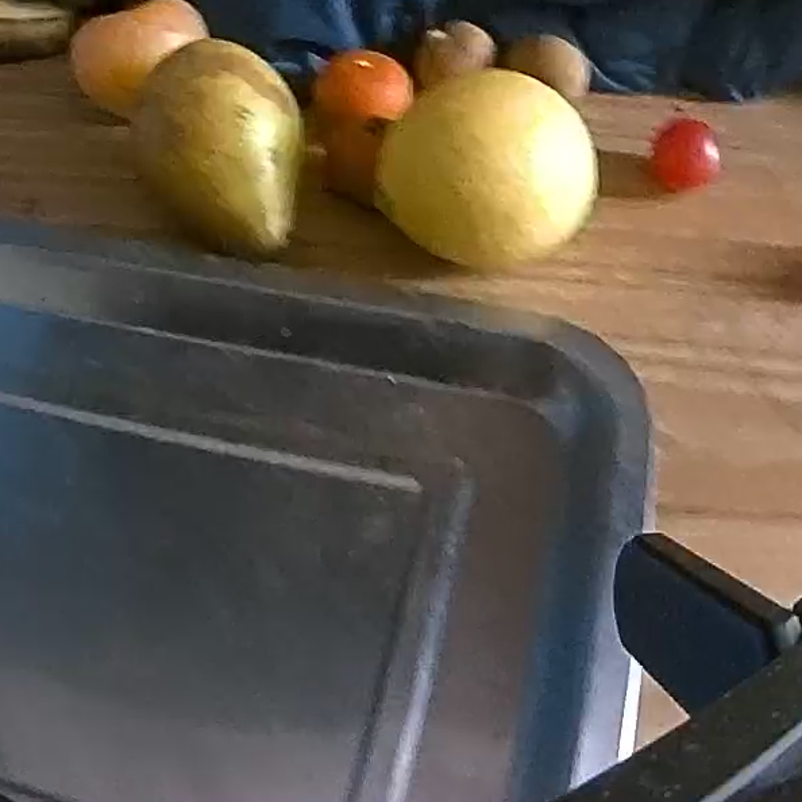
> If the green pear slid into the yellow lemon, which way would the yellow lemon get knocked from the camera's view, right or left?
right
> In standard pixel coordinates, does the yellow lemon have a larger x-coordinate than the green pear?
yes
